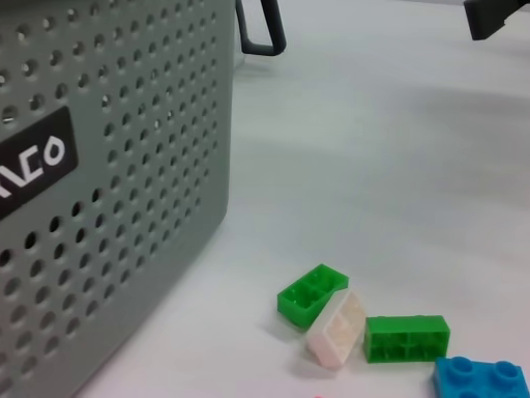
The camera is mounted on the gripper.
Query: For someone standing across from the camera and looking straight back at it, is the green block at (301, 302) to the left or right of the blue block at (460, 377)?
A) right
B) left
Result: A
Query: Imagine wiping the image blank with a sideways stroke beginning at the right border. Does the blue block at (460, 377) vanish ahead of the centre point?
A) yes
B) no
Result: A
Query: Ranking the objects by how close they appear to the image's bottom edge, closest first, does the blue block at (460, 377) rank above the green block at (301, 302)?
A) no
B) yes
Result: B
